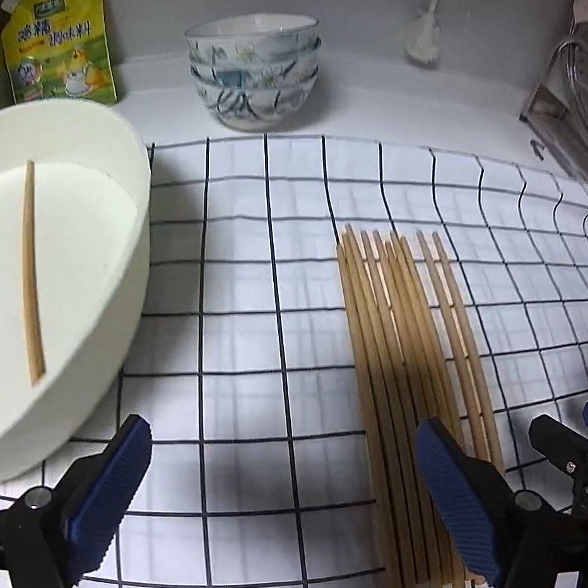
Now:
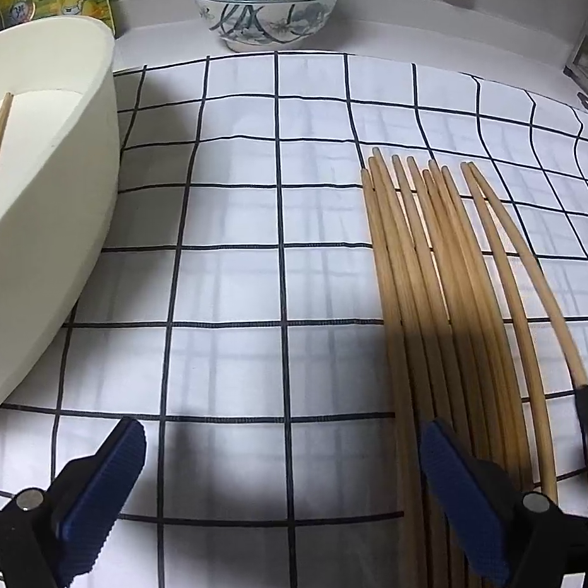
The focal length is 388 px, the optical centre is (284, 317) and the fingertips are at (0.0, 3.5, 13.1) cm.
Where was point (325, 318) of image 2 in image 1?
[313, 366]
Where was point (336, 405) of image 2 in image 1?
[323, 427]
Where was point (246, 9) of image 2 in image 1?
[240, 95]
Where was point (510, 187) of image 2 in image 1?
[458, 247]
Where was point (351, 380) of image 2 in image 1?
[333, 409]
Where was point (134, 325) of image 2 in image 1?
[172, 375]
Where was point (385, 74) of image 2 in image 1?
[356, 154]
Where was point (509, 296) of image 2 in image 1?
[452, 340]
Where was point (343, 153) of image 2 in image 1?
[322, 230]
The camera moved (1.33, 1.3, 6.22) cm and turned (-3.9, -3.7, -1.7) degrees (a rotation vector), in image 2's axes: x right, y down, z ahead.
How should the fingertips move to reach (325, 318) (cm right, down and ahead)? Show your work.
Same point in image 1: (313, 366)
Lens distortion: small
Corrected for the turn = (313, 366) rotated by (3.9, 3.7, 1.7) degrees = (337, 341)
Parallax in y = 341 - 318 = 23 px
Pixels from centre = 341 - 317 = 24 px
Depth = (focal length · move down - pixels from centre · move ahead) / parallax = (388 · 1.3 - 24 · 6.22) / 23 = (504.4 - 149.28) / 23 = 355.12 / 23 = 15.4 cm
Right of the camera = (x - centre x) · depth / focal length = (325 - 284) · 15.4 / 388 = 1.6 cm
Down from the camera = (y - centre y) · depth / focal length = (318 - 317) · 15.4 / 388 = 0.0 cm
From the fingertips = (right, down, depth) - fingertips = (1.6, 0.0, 15.4) - (0.0, 3.5, 13.1) = (1.6, -3.5, 2.3) cm
Between the fingers? no
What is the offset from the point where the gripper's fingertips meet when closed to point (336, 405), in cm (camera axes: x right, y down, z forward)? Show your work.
Same point in image 1: (323, 427)
Lens distortion: small
Corrected for the turn = (323, 427) rotated by (3.9, 3.7, 1.7) degrees = (345, 401)
Parallax in x = 345 - 336 = 9 px, too small to triangulate
Depth ≈ 14.5 cm
Right of the camera = (x - centre x) · depth / focal length = (336 - 284) · 14.5 / 388 = 1.9 cm
Down from the camera = (y - centre y) · depth / focal length = (405 - 317) · 14.5 / 388 = 3.3 cm
From the fingertips = (right, down, depth) - fingertips = (1.9, 3.3, 14.5) - (0.0, 3.5, 13.1) = (1.9, -0.2, 1.4) cm
Between the fingers? maybe
